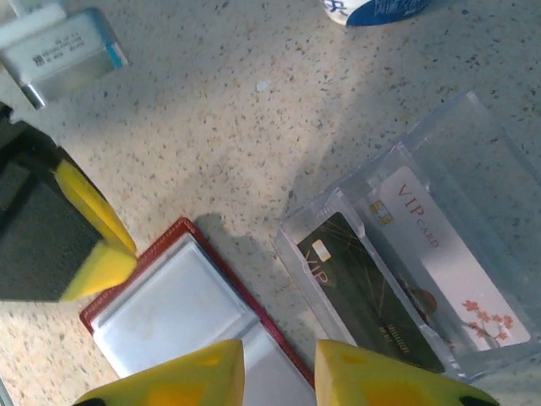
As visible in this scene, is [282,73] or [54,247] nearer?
[54,247]

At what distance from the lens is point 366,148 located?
224 millimetres

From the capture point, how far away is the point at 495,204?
202mm

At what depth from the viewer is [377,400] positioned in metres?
0.069

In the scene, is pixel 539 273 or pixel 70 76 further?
pixel 539 273

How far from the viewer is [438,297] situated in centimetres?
16.8

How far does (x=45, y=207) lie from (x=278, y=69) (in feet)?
0.514

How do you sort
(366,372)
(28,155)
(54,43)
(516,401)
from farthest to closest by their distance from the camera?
(516,401) → (28,155) → (54,43) → (366,372)

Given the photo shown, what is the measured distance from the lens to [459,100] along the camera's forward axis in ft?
0.698

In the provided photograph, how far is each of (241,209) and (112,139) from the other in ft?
0.360

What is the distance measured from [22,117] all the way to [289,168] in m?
0.215

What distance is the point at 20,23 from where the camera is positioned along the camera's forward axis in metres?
0.140

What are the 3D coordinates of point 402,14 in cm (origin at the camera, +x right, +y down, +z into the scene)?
(7.5, -10.7, 21.7)

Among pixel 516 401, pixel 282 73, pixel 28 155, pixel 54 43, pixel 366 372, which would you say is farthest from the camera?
pixel 282 73

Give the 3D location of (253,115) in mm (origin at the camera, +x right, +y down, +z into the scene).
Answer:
(-11, -55, 244)

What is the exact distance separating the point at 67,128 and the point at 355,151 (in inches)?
8.24

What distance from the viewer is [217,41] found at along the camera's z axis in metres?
0.256

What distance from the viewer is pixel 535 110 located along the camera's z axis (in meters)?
0.202

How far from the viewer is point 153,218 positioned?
255 mm

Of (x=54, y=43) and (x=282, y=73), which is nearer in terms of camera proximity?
(x=54, y=43)

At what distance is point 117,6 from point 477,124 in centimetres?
25.7

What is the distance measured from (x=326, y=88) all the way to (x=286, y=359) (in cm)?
16.3

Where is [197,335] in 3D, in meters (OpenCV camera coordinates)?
(-0.044, 0.080, 0.226)
